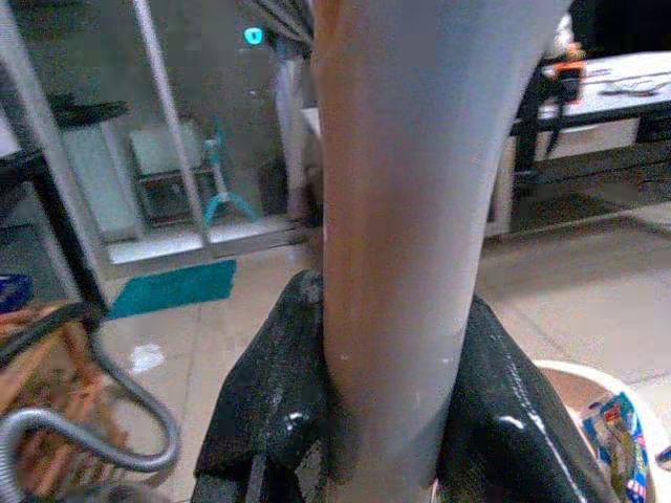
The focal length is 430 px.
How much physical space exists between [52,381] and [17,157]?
699 millimetres

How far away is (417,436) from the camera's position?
0.06 metres

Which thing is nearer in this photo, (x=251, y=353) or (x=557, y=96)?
(x=251, y=353)

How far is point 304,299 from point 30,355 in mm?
878

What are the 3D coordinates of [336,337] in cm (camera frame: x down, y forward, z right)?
(1.3, 6.3, 0.0)

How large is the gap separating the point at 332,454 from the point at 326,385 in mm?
14

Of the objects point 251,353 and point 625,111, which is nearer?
point 251,353

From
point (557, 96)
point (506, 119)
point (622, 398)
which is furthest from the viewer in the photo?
point (557, 96)

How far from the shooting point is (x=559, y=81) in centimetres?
81.9

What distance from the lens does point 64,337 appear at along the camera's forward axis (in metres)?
0.85

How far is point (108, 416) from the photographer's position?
0.93 metres

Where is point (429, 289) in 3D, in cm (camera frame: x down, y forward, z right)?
(0.5, 5.6, 1.2)

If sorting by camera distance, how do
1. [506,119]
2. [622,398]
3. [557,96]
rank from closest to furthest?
1. [506,119]
2. [622,398]
3. [557,96]

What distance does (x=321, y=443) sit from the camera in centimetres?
5.8

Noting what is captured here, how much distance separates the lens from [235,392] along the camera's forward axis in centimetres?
6.1

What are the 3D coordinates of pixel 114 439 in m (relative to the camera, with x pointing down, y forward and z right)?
(0.420, 0.930, -0.492)

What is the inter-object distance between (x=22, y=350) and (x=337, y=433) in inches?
34.48

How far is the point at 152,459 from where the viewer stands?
34.87 inches

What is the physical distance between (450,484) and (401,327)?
0.03 meters

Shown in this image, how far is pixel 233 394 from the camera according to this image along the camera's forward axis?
0.202ft

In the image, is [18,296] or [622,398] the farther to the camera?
[18,296]

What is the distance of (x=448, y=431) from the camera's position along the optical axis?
0.06m
